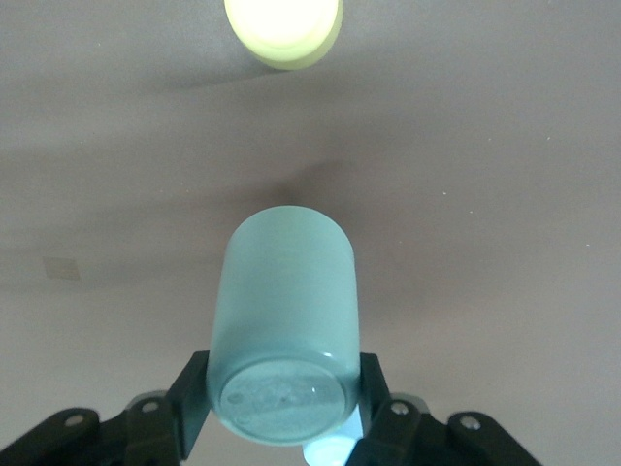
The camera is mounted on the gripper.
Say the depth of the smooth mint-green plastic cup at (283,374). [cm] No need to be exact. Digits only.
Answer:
13
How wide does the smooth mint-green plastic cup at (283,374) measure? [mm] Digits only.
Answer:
57
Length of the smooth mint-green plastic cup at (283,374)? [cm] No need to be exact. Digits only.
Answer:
11
